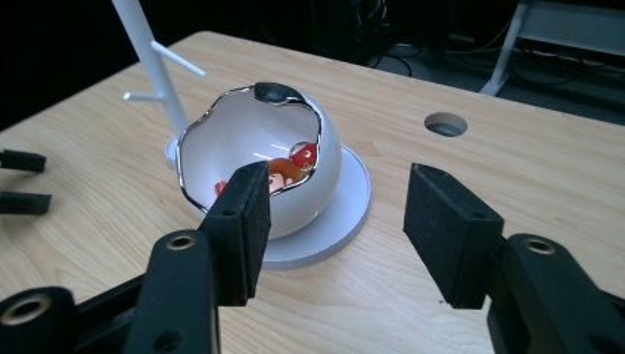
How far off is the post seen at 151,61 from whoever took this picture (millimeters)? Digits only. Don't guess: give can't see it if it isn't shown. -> 304
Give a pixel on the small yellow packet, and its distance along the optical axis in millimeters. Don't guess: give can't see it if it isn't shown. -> can't see it
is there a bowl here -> Yes.
